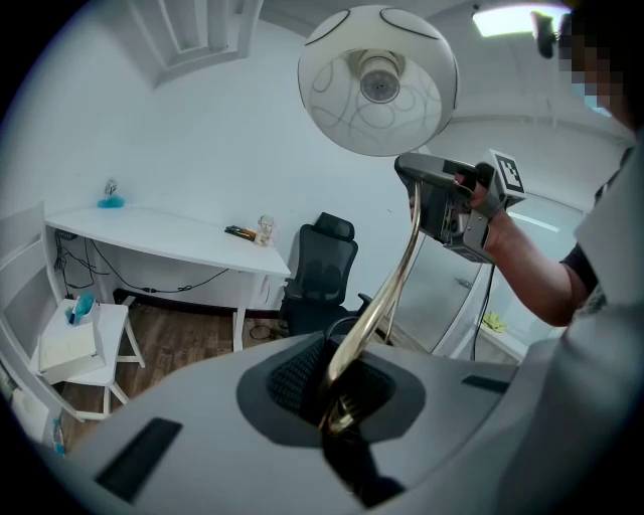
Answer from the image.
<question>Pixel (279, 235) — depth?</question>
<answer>~1135 mm.</answer>
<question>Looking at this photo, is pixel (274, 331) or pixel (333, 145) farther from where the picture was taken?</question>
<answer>Pixel (274, 331).</answer>
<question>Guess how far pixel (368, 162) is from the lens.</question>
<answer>~1242 mm.</answer>
